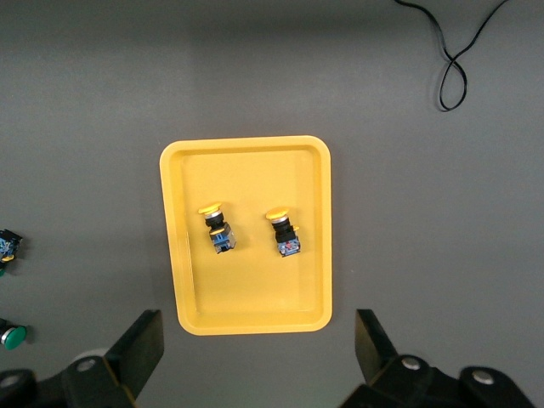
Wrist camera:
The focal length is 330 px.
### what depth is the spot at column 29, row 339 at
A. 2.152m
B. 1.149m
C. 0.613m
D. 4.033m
C

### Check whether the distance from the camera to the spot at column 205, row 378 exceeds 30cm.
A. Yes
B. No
A

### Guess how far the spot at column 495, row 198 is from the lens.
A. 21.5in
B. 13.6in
A

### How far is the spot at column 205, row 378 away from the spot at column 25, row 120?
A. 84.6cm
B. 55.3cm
B

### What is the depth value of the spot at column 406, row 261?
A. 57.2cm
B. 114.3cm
A

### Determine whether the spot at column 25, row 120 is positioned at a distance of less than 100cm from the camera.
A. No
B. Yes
B

